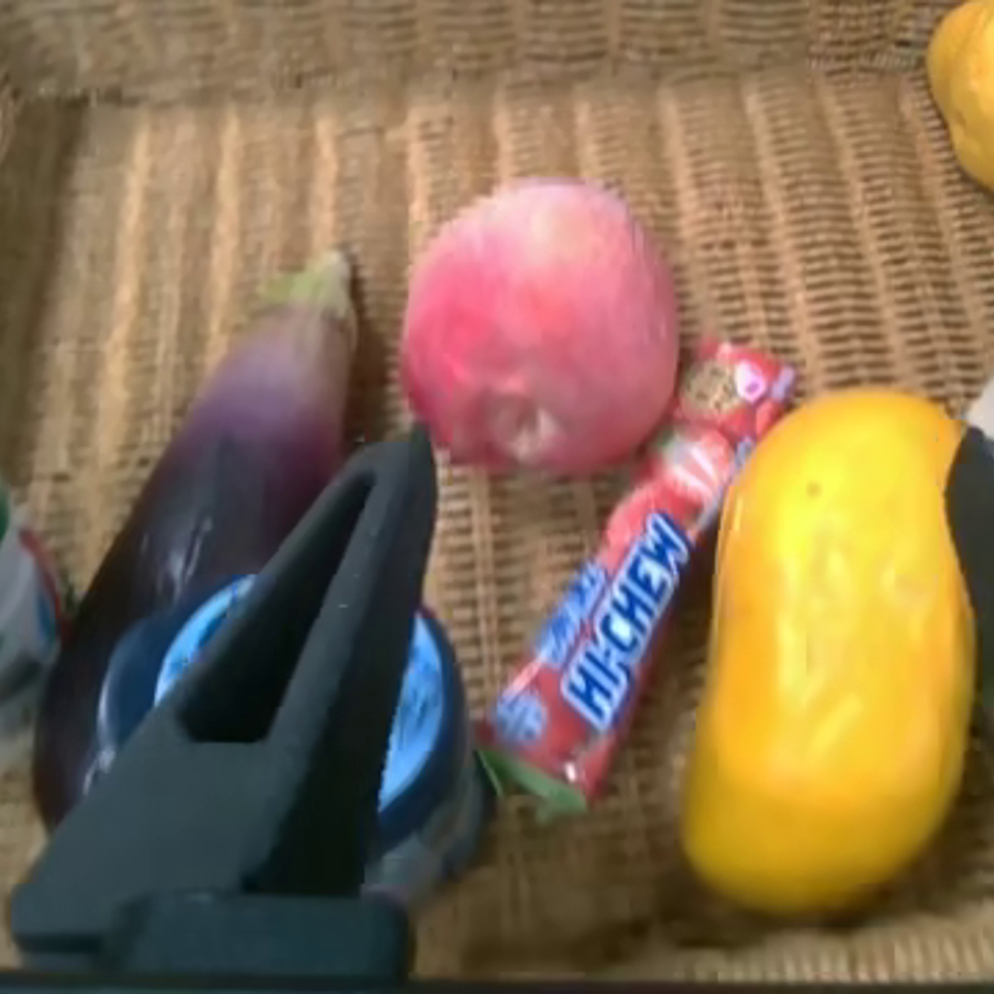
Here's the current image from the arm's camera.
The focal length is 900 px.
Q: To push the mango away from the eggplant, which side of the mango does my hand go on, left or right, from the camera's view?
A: left
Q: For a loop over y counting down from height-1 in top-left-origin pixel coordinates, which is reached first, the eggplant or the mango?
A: the mango
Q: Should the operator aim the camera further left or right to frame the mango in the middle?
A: right
